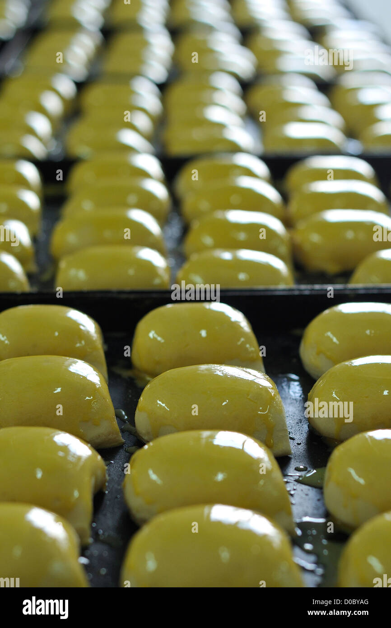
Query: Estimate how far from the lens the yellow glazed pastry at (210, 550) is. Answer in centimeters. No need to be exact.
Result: 49 cm
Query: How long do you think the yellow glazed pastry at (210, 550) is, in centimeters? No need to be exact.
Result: 8 cm
